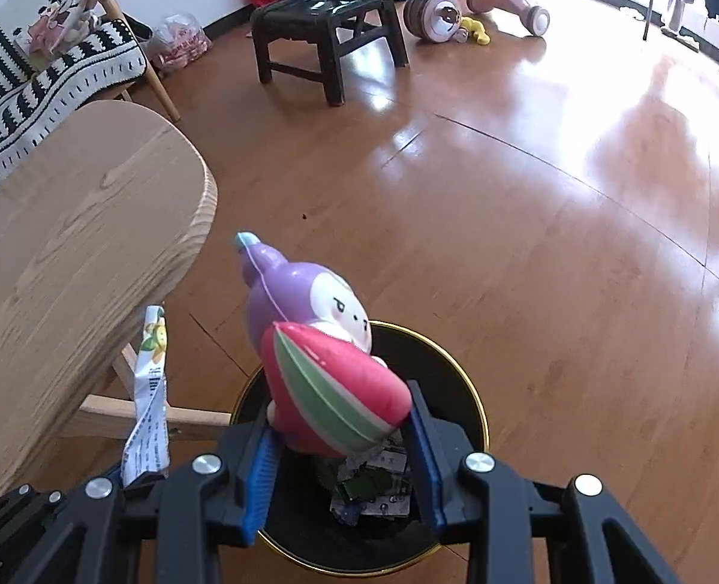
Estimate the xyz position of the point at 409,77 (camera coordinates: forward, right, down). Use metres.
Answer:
(1.068, 0.172, -0.716)

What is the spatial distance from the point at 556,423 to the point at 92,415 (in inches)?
25.36

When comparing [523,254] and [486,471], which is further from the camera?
[523,254]

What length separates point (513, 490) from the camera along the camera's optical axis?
0.064m

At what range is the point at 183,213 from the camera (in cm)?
21.8

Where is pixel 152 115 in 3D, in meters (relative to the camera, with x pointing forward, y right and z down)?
(0.312, -0.217, -0.191)

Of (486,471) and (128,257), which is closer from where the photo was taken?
(486,471)

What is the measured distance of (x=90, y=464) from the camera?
0.561 metres

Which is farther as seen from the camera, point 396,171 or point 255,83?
point 255,83

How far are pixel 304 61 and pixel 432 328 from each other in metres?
1.169

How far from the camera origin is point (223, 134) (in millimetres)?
1050

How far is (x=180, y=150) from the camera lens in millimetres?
259

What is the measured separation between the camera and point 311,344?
94 mm

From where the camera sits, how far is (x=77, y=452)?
576 mm

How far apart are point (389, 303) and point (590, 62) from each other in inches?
56.63

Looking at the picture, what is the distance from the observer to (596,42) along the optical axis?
3.999ft

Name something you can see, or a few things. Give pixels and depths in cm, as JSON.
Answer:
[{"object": "wrapper", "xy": [150, 392], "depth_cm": 14.9}, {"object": "purple squishy toy", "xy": [318, 362], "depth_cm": 9.2}]

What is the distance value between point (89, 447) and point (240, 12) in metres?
2.321
